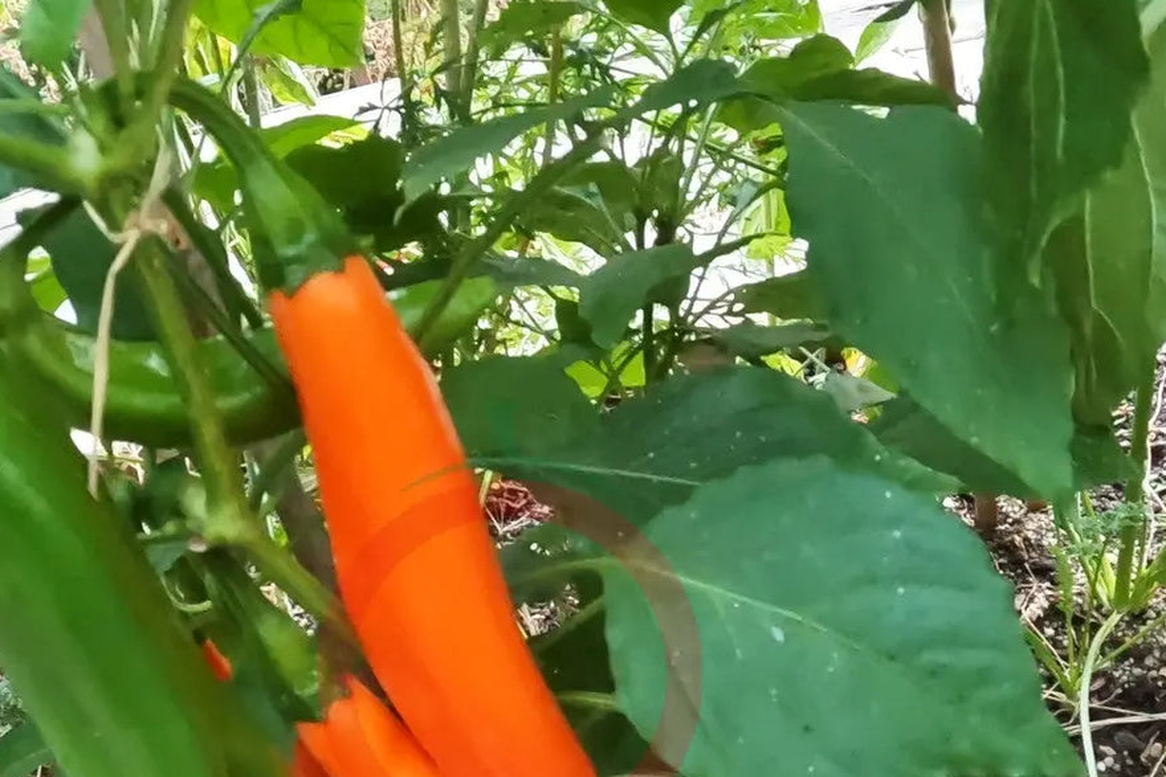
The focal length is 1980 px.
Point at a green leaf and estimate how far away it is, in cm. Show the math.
Location: (826, 641)
Edge pixels: (608, 584), (1056, 722)
Span in the image = √((1056 - 608)² + (722 - 584)²) = 469 px
True span ≈ 9.5 cm
Distance from the camera = focal length · true span / span in the image = 1980 · 9.5 / 469 = 40.1 cm
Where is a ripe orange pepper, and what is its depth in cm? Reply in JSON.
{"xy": [424, 559], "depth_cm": 41.0}
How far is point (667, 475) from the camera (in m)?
0.475
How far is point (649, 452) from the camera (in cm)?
48.0
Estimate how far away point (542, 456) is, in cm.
49.4
